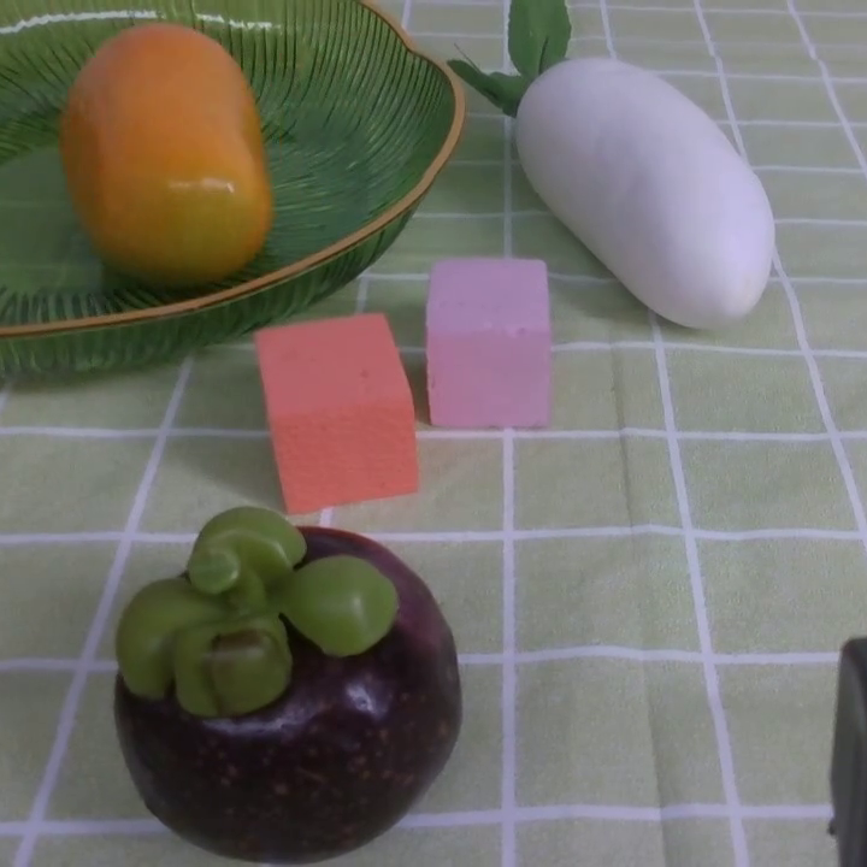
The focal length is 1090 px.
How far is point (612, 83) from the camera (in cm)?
35.5
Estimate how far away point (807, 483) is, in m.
0.30
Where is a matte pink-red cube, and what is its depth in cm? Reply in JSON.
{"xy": [487, 296], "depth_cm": 29.9}
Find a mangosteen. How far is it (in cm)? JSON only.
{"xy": [289, 694], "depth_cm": 18.9}
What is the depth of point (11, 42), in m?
0.42
